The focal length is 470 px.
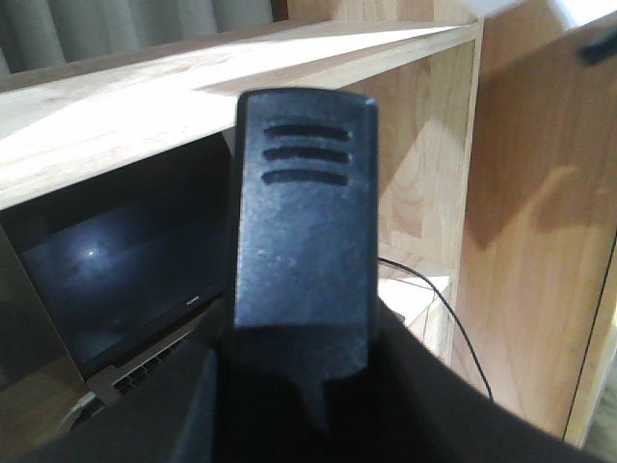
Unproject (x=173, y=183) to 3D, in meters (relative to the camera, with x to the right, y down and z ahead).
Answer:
(-0.153, -0.032, 0.594)

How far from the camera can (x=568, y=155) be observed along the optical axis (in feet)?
2.062

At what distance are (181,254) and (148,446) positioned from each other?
0.570 meters

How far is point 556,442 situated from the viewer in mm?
61

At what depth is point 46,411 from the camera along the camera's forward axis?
1.708 ft

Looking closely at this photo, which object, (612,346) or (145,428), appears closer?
(145,428)

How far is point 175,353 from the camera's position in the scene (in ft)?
0.289

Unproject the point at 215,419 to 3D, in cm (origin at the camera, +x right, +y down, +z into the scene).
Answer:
(-1.1, 3.0, 6.9)

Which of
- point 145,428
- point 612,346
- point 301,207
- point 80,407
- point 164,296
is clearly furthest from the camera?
point 612,346

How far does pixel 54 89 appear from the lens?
0.389 meters

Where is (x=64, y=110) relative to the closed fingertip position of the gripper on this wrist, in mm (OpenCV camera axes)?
(-157, -97, 205)

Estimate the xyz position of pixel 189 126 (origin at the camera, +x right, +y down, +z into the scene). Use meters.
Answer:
(-0.065, -0.051, 0.293)

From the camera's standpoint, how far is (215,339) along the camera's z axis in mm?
91

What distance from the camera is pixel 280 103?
3.77 inches

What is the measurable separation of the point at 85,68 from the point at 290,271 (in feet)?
1.458

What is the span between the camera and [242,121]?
96 millimetres

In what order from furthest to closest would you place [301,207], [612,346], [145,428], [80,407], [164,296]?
[612,346]
[164,296]
[80,407]
[301,207]
[145,428]

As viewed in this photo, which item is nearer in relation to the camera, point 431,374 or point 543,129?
point 431,374

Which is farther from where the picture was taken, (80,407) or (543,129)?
(543,129)

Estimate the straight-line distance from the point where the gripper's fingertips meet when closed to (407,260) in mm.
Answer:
629

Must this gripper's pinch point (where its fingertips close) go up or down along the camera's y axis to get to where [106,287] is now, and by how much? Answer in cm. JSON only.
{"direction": "down", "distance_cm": 6.0}

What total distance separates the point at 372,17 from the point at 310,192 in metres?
0.571

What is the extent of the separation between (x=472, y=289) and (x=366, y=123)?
772 mm

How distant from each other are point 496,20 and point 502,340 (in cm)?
50.7

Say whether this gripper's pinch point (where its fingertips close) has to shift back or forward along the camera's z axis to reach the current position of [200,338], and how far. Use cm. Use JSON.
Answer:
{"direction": "back", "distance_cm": 2.8}

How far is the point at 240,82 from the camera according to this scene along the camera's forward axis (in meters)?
0.358
